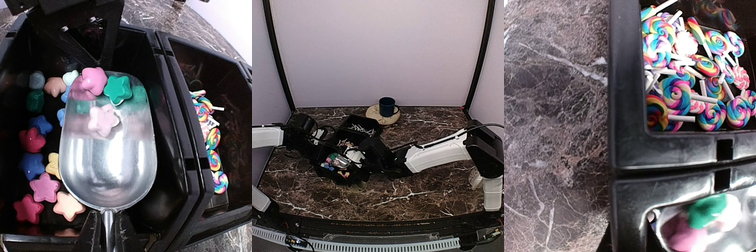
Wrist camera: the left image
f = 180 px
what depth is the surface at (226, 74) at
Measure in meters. 0.194 metres.
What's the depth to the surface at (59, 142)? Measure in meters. 0.150 metres.
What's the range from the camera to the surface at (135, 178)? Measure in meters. 0.104 metres or so.
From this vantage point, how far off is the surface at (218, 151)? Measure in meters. Maybe 0.207 metres.
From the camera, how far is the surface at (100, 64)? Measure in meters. I'd estimate 0.152 metres.
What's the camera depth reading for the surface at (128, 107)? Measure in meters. That's 0.130 metres.
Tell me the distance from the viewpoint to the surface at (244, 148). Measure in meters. It's about 0.170 metres away.
